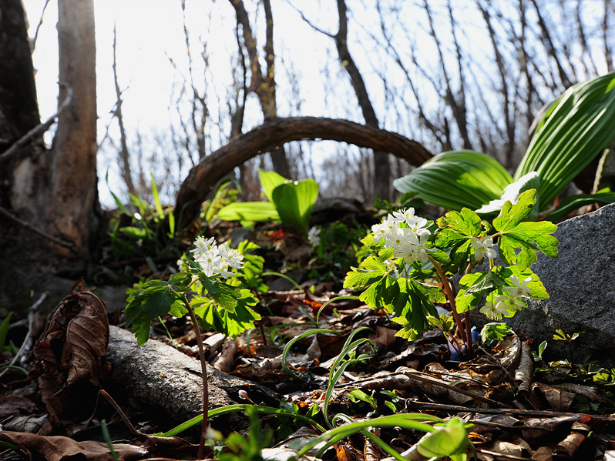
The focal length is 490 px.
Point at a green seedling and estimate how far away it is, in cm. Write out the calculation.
Location: (452, 257)
Edges: (344, 286), (556, 248)
Size in the image = √((556 - 344)² + (286 - 248)²) = 215 px
Real size ≈ 12.8 cm
Depth = focal length · real size / size in the image = 490 · 12.8 / 215 = 29.2 cm
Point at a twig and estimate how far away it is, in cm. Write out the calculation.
Location: (499, 410)
Edges: (409, 402), (609, 416)
Size in the image = √((609 - 409)² + (416 - 402)²) = 200 px
Real size ≈ 11.6 cm
Depth = focal length · real size / size in the image = 490 · 11.6 / 200 = 28.4 cm
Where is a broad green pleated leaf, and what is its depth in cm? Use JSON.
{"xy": [575, 132], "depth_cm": 55.2}
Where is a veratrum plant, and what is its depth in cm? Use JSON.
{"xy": [539, 162], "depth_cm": 57.7}
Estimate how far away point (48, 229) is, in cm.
68.1
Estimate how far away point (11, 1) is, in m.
0.705
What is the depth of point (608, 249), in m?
0.333
